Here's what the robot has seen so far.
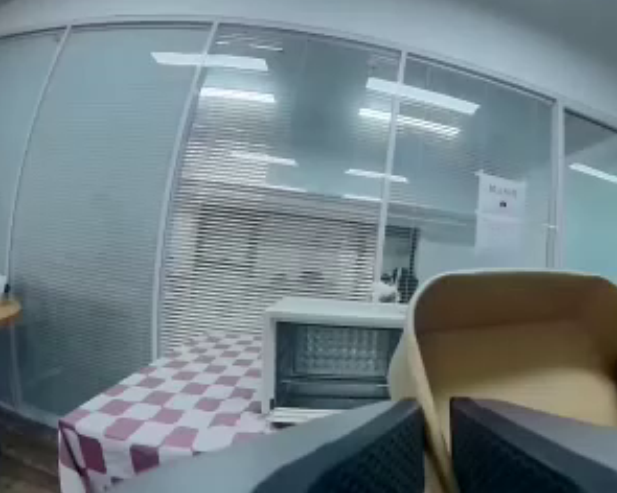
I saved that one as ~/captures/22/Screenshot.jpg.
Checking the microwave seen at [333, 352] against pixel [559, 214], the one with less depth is the microwave seen at [333, 352].
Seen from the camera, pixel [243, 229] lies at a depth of 161cm.
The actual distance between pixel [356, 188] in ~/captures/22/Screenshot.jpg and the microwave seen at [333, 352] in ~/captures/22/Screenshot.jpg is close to 88cm.
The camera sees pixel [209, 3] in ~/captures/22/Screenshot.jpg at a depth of 168cm.
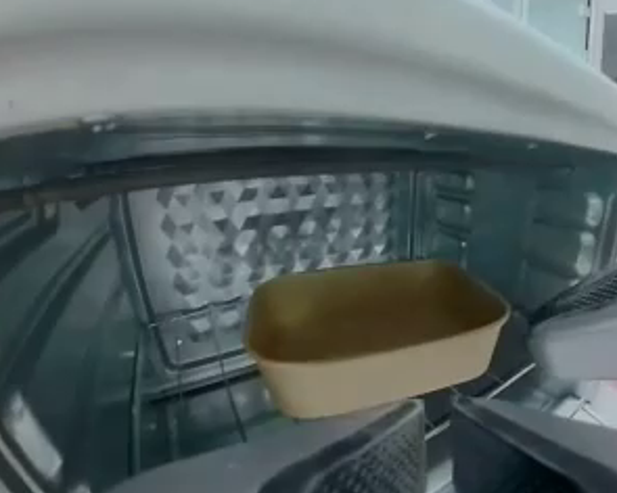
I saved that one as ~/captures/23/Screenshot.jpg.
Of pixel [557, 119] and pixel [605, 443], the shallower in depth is pixel [605, 443].
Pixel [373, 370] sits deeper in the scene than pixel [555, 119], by 9cm.
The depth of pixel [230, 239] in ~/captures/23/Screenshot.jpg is 30cm.
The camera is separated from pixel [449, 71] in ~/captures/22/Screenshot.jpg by 154cm.
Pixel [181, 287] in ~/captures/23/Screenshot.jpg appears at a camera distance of 30cm.
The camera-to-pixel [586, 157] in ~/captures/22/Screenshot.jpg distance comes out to 145cm.
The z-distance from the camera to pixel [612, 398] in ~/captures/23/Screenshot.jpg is 20cm.
